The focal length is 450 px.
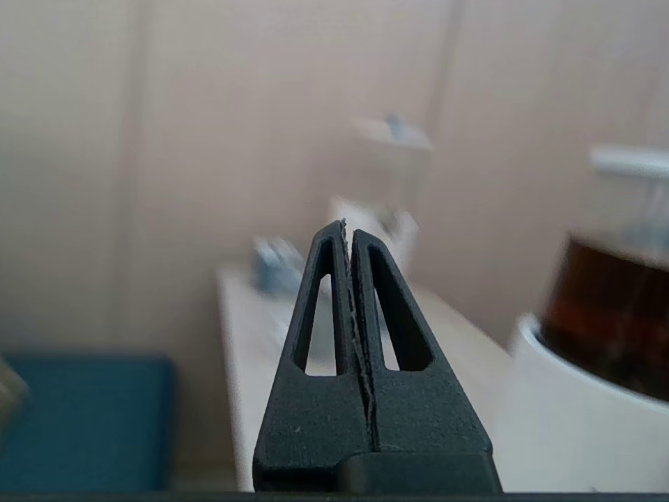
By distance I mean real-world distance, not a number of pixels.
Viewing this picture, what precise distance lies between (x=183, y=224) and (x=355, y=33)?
0.69 meters

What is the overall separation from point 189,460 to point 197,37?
4.259 feet

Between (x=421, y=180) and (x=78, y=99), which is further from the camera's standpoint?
(x=421, y=180)

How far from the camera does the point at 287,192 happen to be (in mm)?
1293

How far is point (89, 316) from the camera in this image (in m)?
1.23

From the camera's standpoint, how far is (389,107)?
51.22 inches

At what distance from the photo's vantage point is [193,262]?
4.175 feet

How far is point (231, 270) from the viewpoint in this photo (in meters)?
1.24

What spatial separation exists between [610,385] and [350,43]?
105.3 cm

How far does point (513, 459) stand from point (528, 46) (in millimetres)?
1254

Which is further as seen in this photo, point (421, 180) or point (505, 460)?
point (421, 180)

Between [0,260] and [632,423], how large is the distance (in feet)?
4.35

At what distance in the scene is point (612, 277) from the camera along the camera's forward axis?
0.44 meters

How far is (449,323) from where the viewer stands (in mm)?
1185

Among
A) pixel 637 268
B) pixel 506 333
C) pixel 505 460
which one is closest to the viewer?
pixel 637 268

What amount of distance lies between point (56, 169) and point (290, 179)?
60.3 centimetres

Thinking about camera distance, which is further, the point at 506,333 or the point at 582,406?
the point at 506,333

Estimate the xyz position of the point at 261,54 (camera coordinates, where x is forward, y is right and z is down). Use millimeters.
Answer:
(1149, -189, -505)

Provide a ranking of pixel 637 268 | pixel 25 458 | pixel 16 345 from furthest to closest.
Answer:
pixel 16 345
pixel 25 458
pixel 637 268

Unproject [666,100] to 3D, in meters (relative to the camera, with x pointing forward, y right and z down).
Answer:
(1.614, 1.130, -0.515)

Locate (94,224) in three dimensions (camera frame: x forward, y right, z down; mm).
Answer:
(1150, -636, -72)

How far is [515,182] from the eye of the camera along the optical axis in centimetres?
151.7

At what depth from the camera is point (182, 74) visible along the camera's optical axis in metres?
1.10
